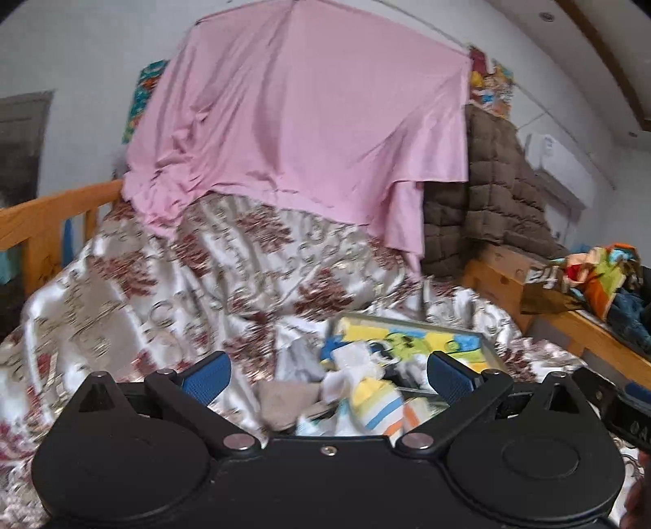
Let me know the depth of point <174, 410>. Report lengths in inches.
It's 2.7in away.

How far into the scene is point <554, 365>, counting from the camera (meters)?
0.483m.

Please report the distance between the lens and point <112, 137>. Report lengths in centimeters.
Roughly 91.6cm from the viewpoint.

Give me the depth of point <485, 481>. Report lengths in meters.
Estimated at 0.042m.

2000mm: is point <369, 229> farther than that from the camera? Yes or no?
No

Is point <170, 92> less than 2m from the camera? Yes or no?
Yes

